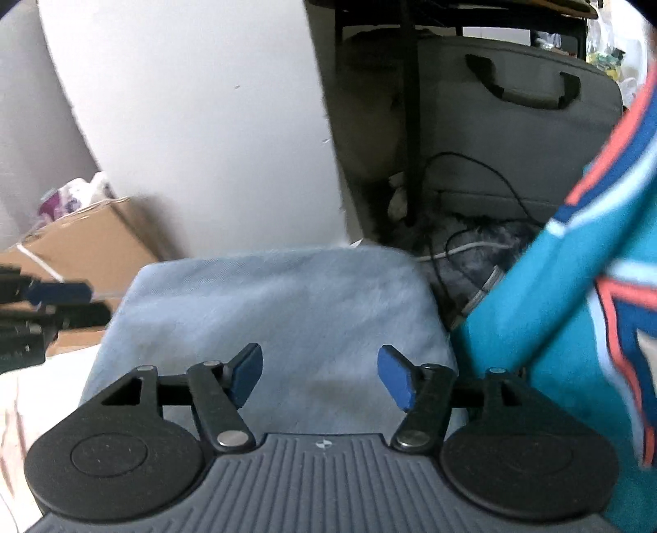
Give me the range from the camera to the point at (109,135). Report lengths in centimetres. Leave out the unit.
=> 19.9
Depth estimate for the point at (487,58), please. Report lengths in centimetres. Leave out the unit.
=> 29.3
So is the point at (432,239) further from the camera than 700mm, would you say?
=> no
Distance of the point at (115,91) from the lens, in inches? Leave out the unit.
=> 6.7
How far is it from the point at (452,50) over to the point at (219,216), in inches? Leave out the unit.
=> 14.7
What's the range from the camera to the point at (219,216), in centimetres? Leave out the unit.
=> 27.8
